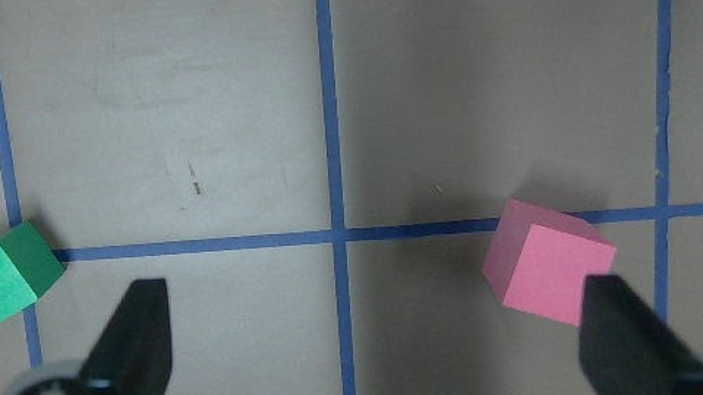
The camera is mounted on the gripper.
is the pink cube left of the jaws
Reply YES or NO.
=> NO.
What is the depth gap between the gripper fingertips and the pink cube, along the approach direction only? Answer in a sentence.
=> The pink cube is 27.3 cm ahead.
